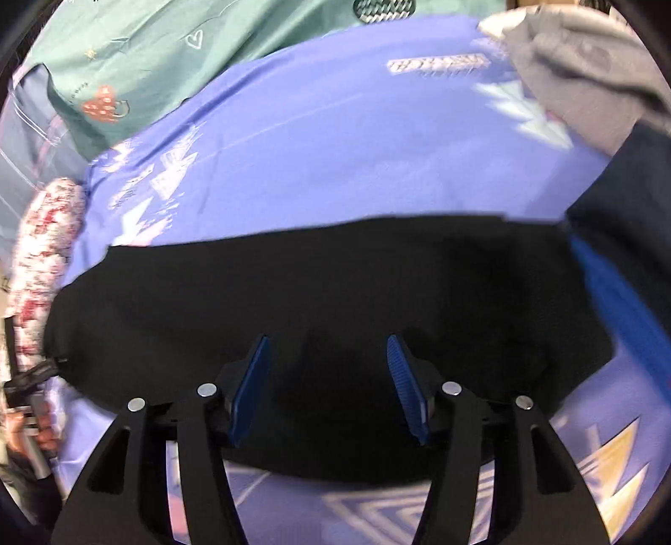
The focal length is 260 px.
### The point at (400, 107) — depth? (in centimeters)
Somewhere near 24.3 cm.

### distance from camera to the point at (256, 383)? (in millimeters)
About 91 mm from the camera.

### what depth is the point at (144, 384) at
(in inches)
The depth is 6.4 in.

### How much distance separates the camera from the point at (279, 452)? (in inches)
4.6 in from the camera.

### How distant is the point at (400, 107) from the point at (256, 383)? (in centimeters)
Around 29.2 cm, point to point.

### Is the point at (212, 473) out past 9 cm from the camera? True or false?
false

